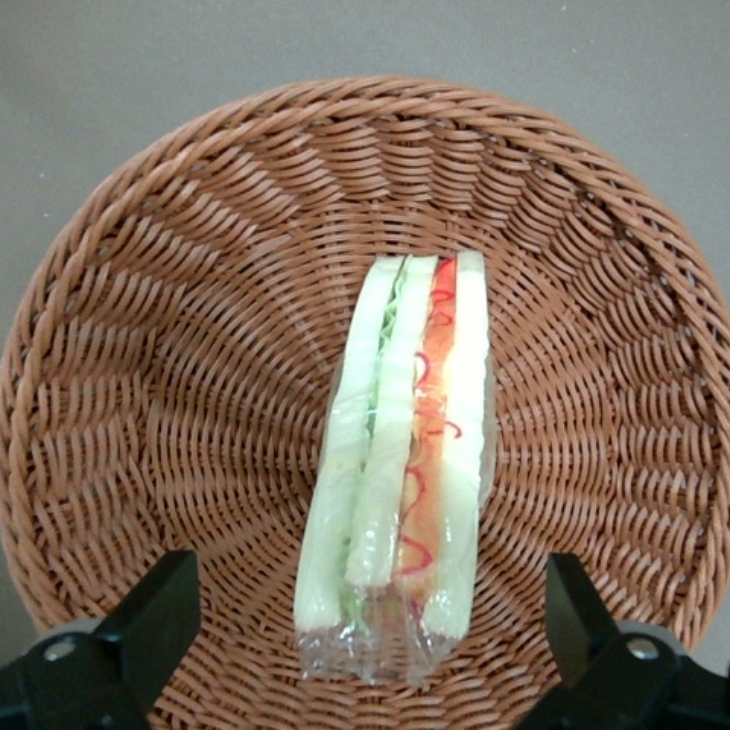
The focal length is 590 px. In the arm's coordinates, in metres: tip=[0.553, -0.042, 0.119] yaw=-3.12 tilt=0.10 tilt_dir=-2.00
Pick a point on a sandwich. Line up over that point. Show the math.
Sandwich: pixel (403, 473)
Spot straight below the gripper: (377, 561)
Gap right in the image ~ 0.007 m
Gap up in the image ~ 0.022 m
Image right, in the arm's axes = (cos(yaw), sin(yaw)) = (cos(-3.12), sin(-3.12)) = (-1.000, -0.022)
Image up, in the arm's axes = (-sin(yaw), cos(yaw)) = (0.022, -1.000)
Move = gap right * image right + gap up * image up = 0.007 * (-1.000, -0.022) + 0.022 * (0.022, -1.000) = (-0.007, -0.022) m
Goal = tip + move = (0.553, -0.042) + (-0.007, -0.022) = (0.546, -0.064) m
Distance to move = sqrt((-0.007)**2 + (-0.022)**2) = 0.023 m
Lined up before moving (within 0.02 m)? 0.023 >= 0.02, so no
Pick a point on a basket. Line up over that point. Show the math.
Basket: pixel (114, 350)
Spot straight below the gripper: (377, 561)
Gap right in the image ~ -0.110 m
Gap up in the image ~ 0.056 m
Image right, in the arm's axes = (cos(yaw), sin(yaw)) = (cos(-3.12), sin(-3.12)) = (-1.000, -0.022)
Image up, in the arm's axes = (-sin(yaw), cos(yaw)) = (0.022, -1.000)
Move = gap right * image right + gap up * image up = -0.110 * (-1.000, -0.022) + 0.056 * (0.022, -1.000) = (0.111, -0.054) m
Goal = tip + move = (0.553, -0.042) + (0.111, -0.054) = (0.664, -0.096) m
Distance to move = sqrt(0.111**2 + (-0.054)**2) = 0.123 m
Lined up before moving (within 0.02 m)? 0.123 >= 0.02, so no
